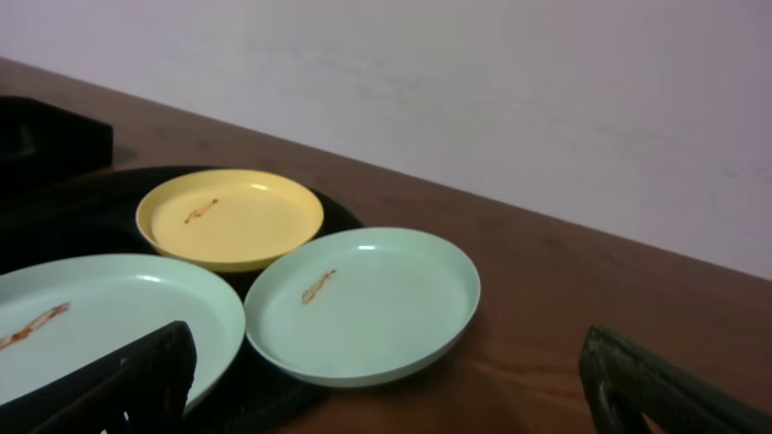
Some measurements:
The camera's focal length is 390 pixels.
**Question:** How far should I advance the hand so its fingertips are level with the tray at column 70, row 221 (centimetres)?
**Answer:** 27.1 centimetres

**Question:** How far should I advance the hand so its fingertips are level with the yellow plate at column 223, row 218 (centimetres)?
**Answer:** 31.2 centimetres

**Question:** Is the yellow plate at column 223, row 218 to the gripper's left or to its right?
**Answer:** Left

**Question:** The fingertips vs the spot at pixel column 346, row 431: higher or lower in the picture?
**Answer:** Higher

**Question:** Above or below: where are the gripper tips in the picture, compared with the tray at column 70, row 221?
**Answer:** Below

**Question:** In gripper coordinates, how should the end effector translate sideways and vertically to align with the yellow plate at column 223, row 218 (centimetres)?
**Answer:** 17.5 centimetres to the left / 10.9 centimetres down

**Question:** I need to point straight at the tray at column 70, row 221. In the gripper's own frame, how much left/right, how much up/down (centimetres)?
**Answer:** 30.9 centimetres to the left / 9.3 centimetres down

